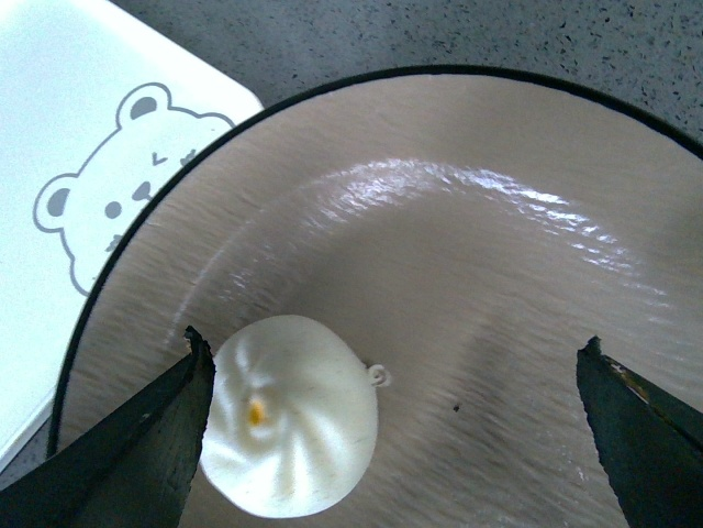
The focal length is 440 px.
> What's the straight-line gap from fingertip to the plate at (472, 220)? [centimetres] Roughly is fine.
7 centimetres.
